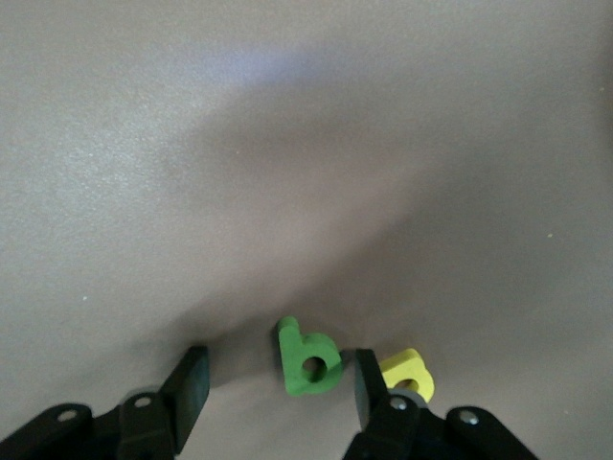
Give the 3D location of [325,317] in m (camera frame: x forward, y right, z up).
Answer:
(0.154, 0.007, -0.036)

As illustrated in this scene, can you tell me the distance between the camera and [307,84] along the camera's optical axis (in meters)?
0.132

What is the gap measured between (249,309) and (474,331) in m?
0.098

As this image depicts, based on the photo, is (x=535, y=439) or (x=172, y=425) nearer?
(x=172, y=425)

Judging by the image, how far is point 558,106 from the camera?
5.56 inches

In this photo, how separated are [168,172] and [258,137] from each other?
3.5cm

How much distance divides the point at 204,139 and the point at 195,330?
0.248 ft

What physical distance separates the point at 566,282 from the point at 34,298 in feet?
0.717

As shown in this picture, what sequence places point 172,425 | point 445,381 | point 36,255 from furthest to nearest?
1. point 445,381
2. point 36,255
3. point 172,425

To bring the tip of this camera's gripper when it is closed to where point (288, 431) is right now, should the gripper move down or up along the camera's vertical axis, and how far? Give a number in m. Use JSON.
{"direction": "down", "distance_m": 0.030}

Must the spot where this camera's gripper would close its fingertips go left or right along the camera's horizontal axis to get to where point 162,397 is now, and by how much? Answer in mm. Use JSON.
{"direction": "left", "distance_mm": 35}

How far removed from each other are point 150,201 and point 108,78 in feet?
0.146

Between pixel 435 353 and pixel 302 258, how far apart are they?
0.074 metres

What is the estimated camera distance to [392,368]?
0.155m

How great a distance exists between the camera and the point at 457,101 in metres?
0.138

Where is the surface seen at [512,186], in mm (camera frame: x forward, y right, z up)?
(147, 81, 18)

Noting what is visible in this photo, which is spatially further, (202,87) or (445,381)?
(445,381)

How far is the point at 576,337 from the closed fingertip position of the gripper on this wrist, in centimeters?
13.2

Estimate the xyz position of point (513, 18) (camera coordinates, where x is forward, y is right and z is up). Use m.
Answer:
(0.133, 0.074, 0.077)

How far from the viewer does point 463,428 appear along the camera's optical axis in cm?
9.9

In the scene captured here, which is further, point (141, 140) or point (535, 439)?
point (535, 439)

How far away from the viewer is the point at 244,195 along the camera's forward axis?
140mm

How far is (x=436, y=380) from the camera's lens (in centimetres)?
16.5

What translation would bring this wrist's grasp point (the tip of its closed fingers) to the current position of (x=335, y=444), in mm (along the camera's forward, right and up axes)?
(5, 23, -38)

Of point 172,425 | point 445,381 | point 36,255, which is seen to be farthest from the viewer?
point 445,381

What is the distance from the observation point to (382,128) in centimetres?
13.8

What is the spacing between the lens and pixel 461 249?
5.96 inches
